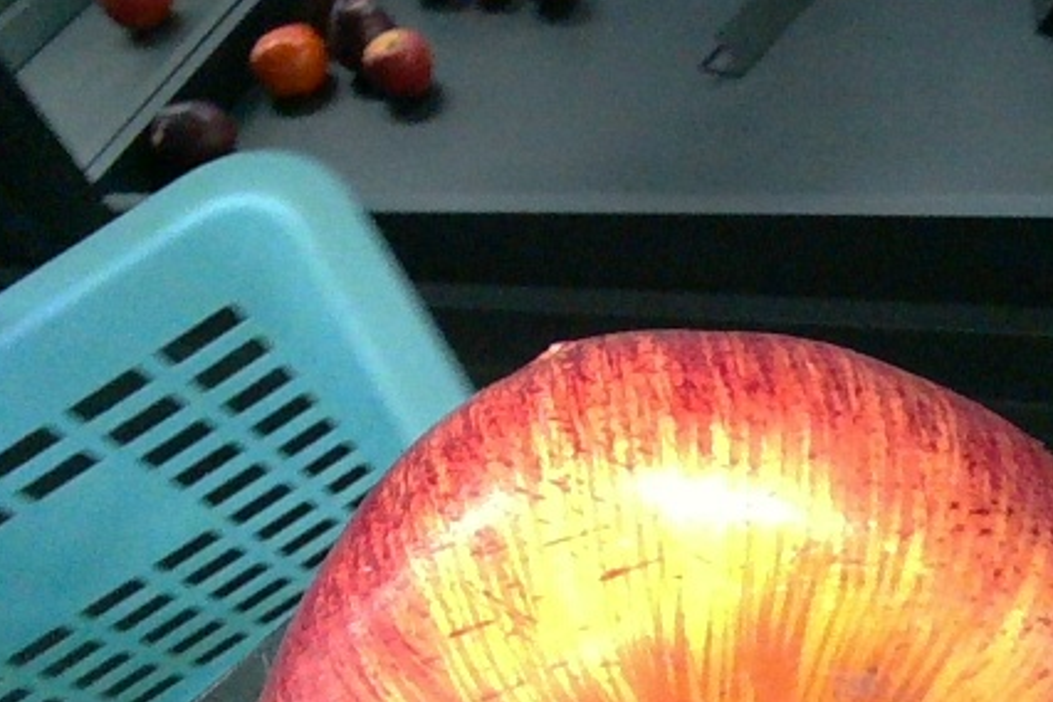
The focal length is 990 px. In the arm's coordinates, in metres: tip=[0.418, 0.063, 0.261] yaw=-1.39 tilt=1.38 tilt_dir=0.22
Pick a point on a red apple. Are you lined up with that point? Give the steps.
Red apple: pixel (747, 688)
Spot straight below the gripper: (715, 645)
Gap right in the image ≈ 0.003 m
Gap up in the image ≈ -0.027 m
Image right, in the arm's axes = (cos(yaw), sin(yaw)) = (cos(-1.39), sin(-1.39)) = (0.180, -0.984)
Image up, in the arm's axes = (-sin(yaw), cos(yaw)) = (0.984, 0.180)
Move = gap right * image right + gap up * image up = 0.003 * (0.180, -0.984) + (-0.027) * (0.984, 0.180) = (-0.026, -0.008) m
Goal = tip + move = (0.418, 0.063) + (-0.026, -0.008) = (0.392, 0.055) m
Distance to move = sqrt((-0.026)^2 + (-0.008)^2) = 0.027 m
Lined up (within 0.02 m)? 0.027 >= 0.02, so no
